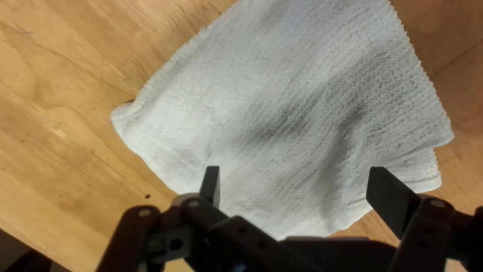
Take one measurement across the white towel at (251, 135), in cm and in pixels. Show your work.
Actual size ≈ 20.3 cm
Opposite edges: (161, 179), (417, 56)
Apparent size = √((417 − 161)² + (179 − 56)²) = 284 px
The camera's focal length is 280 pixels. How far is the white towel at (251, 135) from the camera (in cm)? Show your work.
Distance = focal length × actual size ÷ apparent size = 280 × 20.3 ÷ 284 = 20.0 cm
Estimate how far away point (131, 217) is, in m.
0.10
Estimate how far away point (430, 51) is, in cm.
19.1
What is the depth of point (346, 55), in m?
0.18
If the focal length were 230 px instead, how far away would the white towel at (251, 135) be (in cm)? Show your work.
Distance = focal length × actual size ÷ apparent size = 230 × 20.3 ÷ 284 = 16.4 cm
